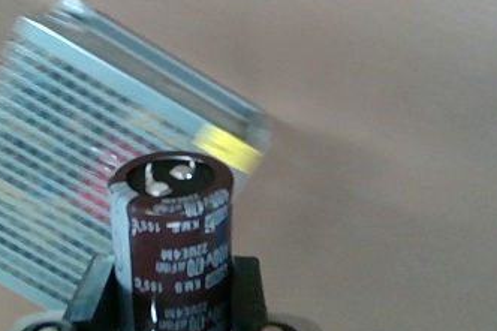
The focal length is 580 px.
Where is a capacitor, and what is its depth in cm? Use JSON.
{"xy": [171, 264], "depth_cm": 13.6}
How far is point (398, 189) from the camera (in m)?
0.263
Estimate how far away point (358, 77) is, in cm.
25.0
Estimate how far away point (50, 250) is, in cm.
24.2
